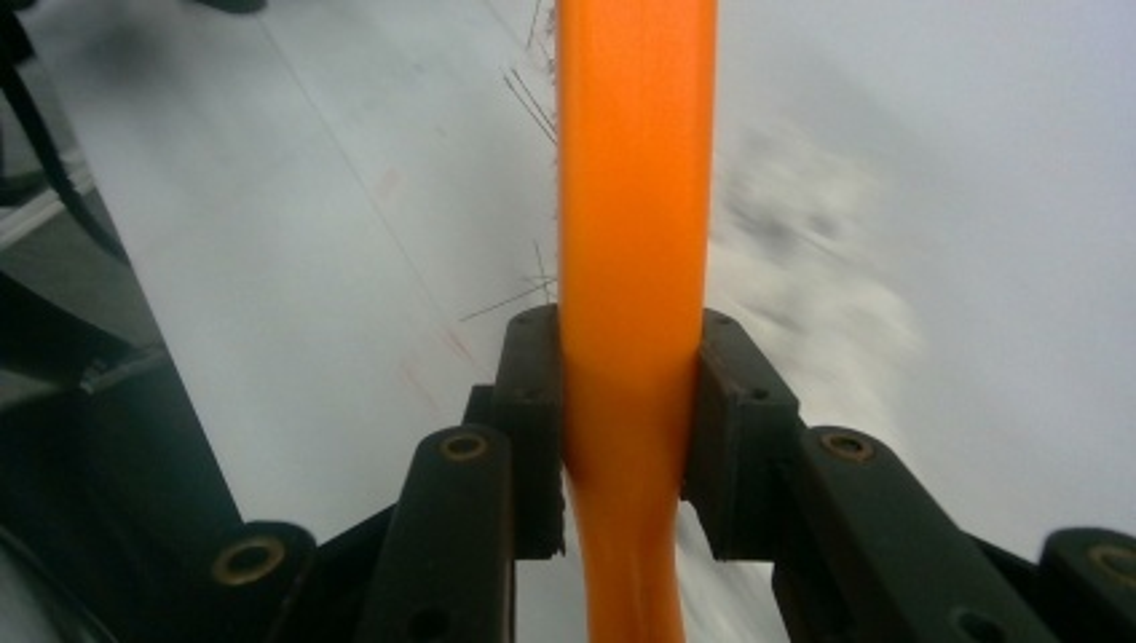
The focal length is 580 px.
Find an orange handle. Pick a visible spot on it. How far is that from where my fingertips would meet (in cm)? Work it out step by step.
Where the fingertips would meet: pixel (613, 354), depth: about 11.2 cm
Orange handle: pixel (630, 202), depth: about 8.3 cm
Forward = object depth - fingertip depth = 8.3 - 11.2 = -2.9 cm
Right of the fingertips: about 0.0 cm
Down from the fingertips: about -2.3 cm
Distance = sqrt(forward^2 + right^2 + down^2) = sqrt((-2.9)^2 + 0.0^2 + (-2.3)^2) = 3.7 cm
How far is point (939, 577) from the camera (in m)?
0.051
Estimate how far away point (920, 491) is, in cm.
6.3
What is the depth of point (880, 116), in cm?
22.0
